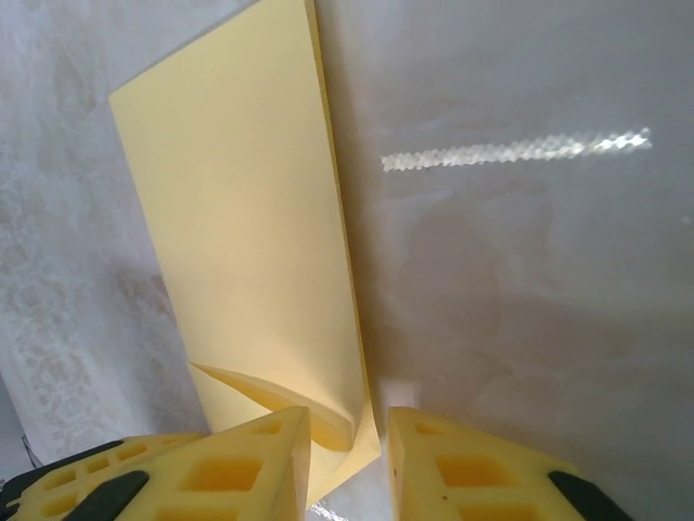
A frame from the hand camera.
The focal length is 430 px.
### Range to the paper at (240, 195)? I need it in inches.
That's 4.4 inches.

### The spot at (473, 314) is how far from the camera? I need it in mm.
Close to 80 millimeters.

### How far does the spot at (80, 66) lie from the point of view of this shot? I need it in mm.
Roughly 148 millimeters from the viewpoint.

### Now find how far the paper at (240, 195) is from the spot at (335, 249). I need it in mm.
Around 33 millimeters.

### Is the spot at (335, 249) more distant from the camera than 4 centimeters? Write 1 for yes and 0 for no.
1

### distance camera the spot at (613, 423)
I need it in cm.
Depth: 7.0 centimeters.

